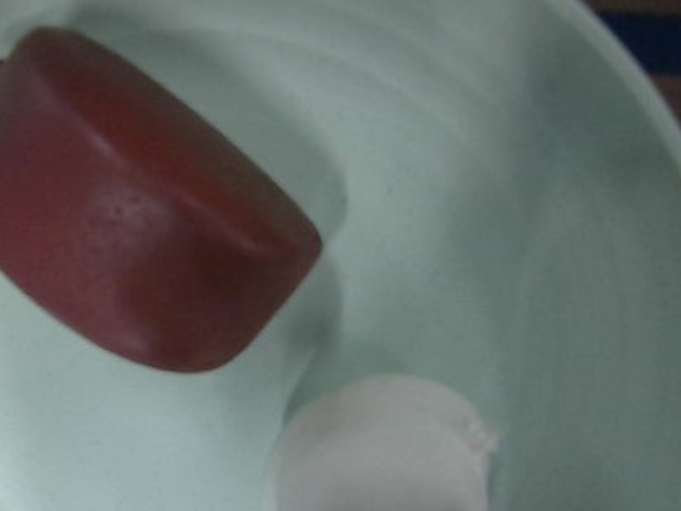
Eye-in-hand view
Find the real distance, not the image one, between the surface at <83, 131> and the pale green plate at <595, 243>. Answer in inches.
3.5
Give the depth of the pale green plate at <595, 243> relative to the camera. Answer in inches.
5.6
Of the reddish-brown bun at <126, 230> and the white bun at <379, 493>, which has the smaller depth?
reddish-brown bun
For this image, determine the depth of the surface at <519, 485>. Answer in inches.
6.6
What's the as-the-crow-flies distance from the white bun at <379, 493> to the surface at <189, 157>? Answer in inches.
2.7
